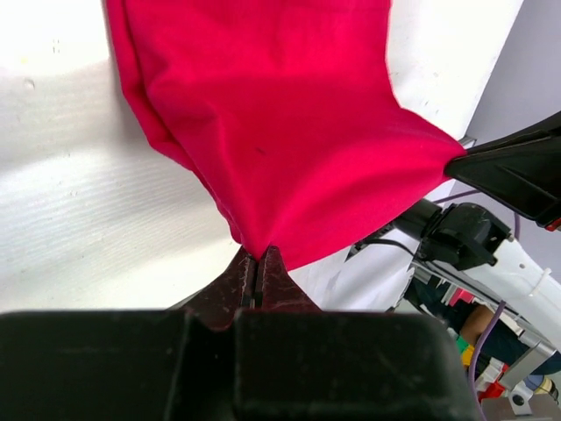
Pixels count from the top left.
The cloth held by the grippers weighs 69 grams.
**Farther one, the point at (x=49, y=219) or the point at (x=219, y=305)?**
point at (x=49, y=219)

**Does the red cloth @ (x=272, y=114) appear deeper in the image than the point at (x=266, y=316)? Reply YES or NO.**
YES

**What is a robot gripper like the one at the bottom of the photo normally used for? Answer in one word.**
Grasping

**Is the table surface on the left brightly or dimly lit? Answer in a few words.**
Brightly lit

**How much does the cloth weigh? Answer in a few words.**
69 grams

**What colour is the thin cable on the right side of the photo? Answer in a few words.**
Purple

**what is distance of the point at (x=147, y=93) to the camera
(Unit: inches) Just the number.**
6.7

